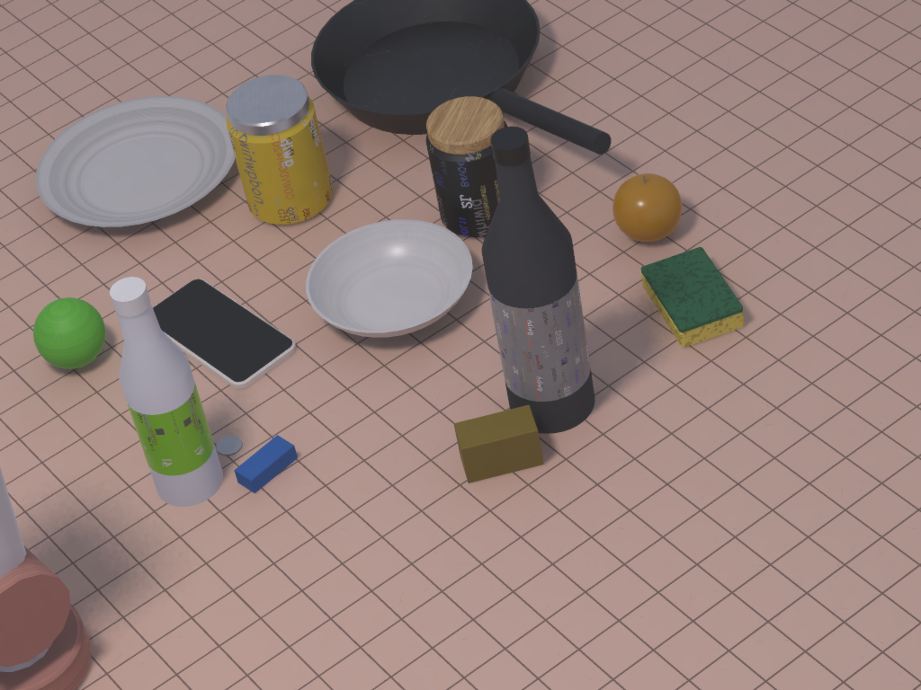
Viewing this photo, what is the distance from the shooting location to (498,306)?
6.421ft

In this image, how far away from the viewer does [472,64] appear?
2.443 metres

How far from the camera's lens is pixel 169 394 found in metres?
1.951

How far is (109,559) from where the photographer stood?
200.7 cm

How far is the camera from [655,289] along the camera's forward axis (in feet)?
6.955

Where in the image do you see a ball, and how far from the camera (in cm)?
(69, 332), 214.5 cm

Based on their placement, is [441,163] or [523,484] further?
[441,163]

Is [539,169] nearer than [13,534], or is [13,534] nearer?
[13,534]

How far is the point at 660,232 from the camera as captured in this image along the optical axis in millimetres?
2177

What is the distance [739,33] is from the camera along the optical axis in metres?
2.423

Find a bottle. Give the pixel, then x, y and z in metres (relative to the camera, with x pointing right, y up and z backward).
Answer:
(164, 402), at (-0.248, -0.049, -1.954)

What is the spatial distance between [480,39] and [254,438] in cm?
59.6

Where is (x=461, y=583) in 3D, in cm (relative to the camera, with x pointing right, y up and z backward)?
(0.1, -19.7, -193.0)

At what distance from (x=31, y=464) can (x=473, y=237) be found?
474 millimetres

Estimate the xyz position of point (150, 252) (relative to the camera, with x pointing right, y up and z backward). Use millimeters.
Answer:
(-305, 91, -2300)

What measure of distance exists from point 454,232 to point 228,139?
0.287 metres

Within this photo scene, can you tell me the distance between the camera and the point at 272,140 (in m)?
2.223

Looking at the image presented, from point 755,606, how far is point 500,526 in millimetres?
233
